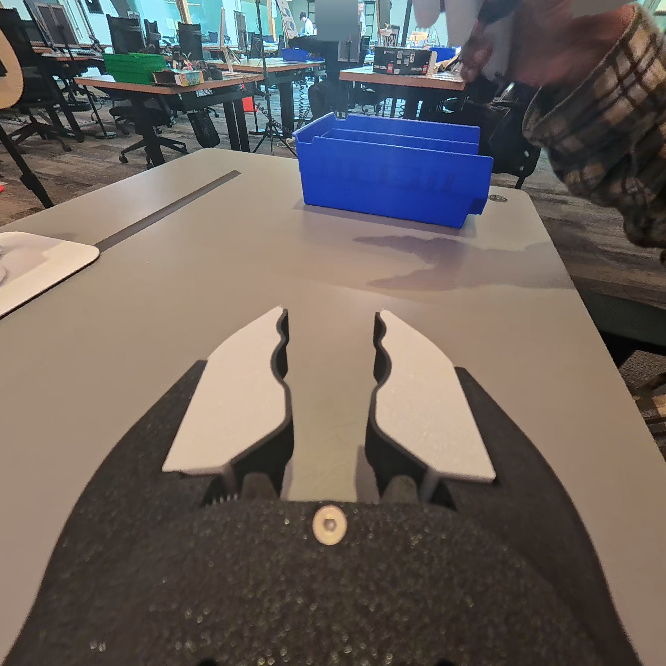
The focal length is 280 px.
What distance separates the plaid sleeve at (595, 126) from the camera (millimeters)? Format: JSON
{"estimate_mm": 255}
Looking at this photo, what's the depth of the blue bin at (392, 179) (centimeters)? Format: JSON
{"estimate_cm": 41.4}
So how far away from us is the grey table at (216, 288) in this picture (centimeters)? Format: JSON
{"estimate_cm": 31.3}
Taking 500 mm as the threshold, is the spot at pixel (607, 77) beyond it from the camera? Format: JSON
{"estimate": false}
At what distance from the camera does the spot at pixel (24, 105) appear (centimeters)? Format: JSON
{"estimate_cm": 281.9}
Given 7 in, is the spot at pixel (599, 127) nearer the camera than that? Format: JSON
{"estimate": false}
